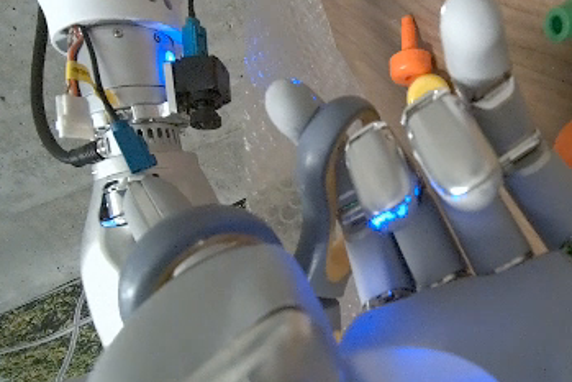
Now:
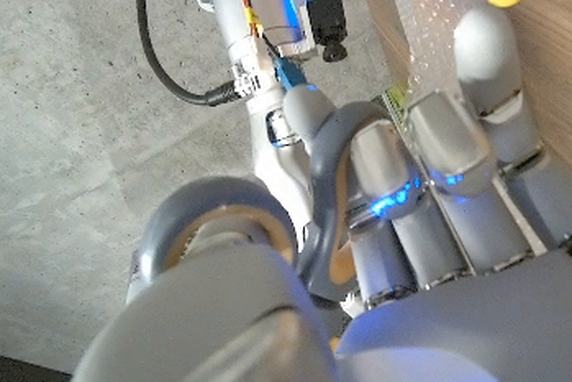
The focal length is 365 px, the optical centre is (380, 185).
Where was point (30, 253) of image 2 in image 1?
out of view
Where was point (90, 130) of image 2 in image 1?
out of view
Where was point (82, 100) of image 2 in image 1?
out of view
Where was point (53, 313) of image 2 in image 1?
out of view
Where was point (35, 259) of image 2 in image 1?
out of view
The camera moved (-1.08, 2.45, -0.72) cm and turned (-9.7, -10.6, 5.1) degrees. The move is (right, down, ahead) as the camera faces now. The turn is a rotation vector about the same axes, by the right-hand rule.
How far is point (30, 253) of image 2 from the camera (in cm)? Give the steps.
In image 1: out of view, so can't triangulate
Depth by eye ≈ 103.1 cm
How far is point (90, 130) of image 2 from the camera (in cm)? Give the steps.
In image 1: out of view, so can't triangulate
Depth by eye ≈ 88.4 cm
